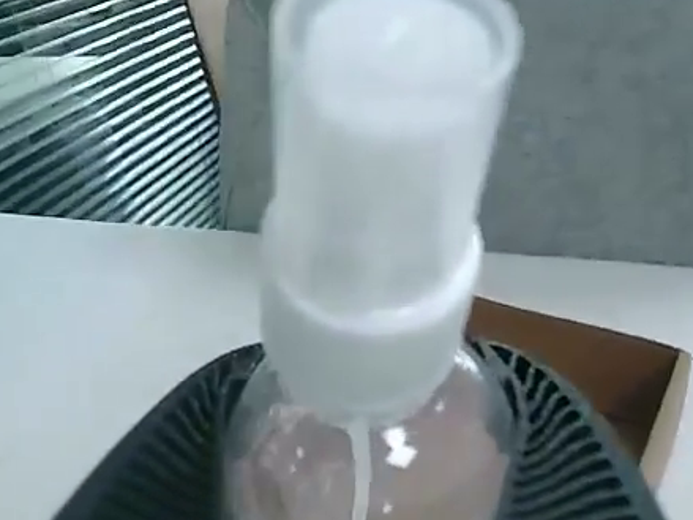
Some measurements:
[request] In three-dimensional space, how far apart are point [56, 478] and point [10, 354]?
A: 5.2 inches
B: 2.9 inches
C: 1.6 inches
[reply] A
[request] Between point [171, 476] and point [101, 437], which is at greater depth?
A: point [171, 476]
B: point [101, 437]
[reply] B
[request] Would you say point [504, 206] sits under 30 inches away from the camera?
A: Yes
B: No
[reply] A
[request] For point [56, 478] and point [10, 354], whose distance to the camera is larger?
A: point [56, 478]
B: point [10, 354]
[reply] B
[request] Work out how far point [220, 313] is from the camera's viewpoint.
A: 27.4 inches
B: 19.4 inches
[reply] B
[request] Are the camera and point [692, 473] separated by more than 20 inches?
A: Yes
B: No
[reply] B
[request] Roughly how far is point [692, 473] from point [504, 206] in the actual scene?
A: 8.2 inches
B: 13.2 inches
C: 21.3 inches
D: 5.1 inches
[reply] A
